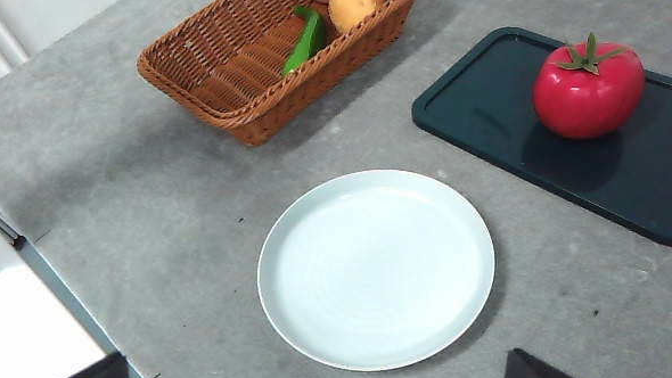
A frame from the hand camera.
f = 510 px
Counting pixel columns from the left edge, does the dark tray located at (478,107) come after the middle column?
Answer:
yes
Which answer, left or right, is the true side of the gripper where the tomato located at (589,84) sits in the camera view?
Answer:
right
